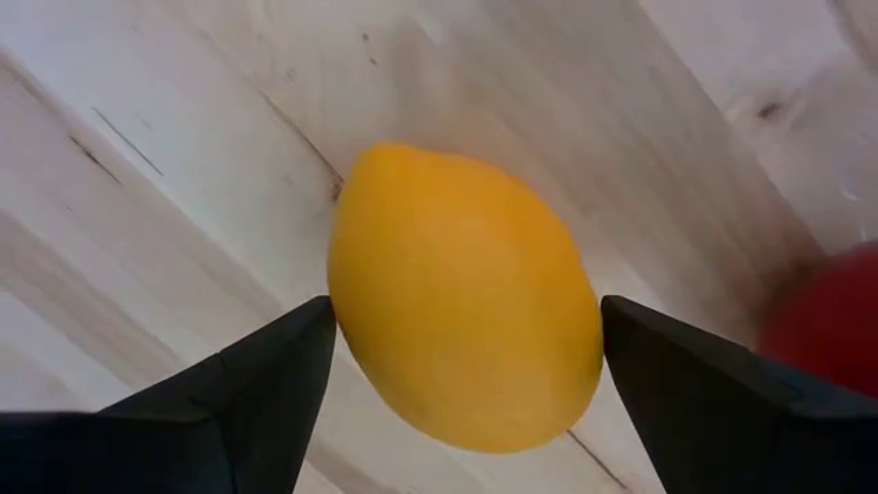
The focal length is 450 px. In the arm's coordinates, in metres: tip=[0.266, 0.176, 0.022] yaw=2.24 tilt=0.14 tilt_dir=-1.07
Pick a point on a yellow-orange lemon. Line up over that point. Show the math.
Yellow-orange lemon: pixel (467, 297)
Going straight down, the gripper lands at: (480, 319)
Gap right in the picture ≈ -0.002 m
Gap up in the picture ≈ 0.015 m
Picture right, in the arm's axes = (cos(yaw), sin(yaw)) = (cos(2.24), sin(2.24)) = (-0.620, 0.784)
Picture up, in the arm's axes = (-sin(yaw), cos(yaw)) = (-0.784, -0.620)
Move = gap right × picture right + gap up × picture up = -0.002 × (-0.620, 0.784) + 0.015 × (-0.784, -0.620) = (-0.011, -0.011) m
Goal = tip + move = (0.266, 0.176) + (-0.011, -0.011) = (0.255, 0.165) m
Length of the move = √((-0.011)² + (-0.011)²) = 0.016 m
Lined up before moving (within 0.02 m)? 0.016 < 0.02, so yes
